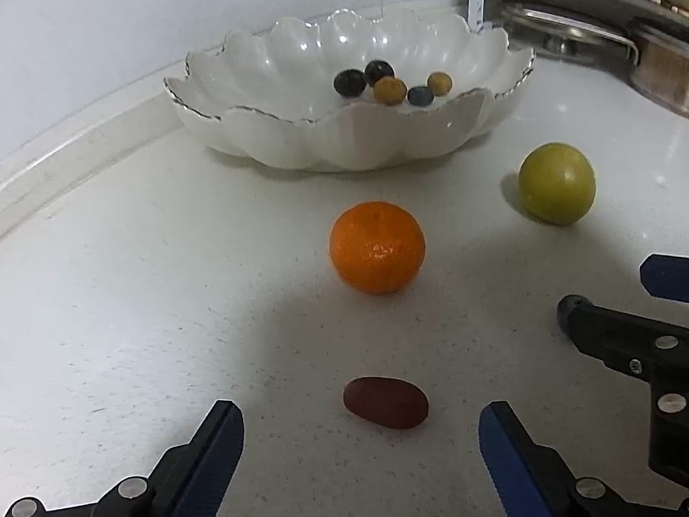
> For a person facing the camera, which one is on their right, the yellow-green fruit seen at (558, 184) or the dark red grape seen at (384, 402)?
The dark red grape
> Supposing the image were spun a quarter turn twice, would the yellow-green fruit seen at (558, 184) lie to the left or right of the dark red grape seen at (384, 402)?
Left
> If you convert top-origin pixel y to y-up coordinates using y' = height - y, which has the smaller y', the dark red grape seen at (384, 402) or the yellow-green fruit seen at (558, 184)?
The dark red grape
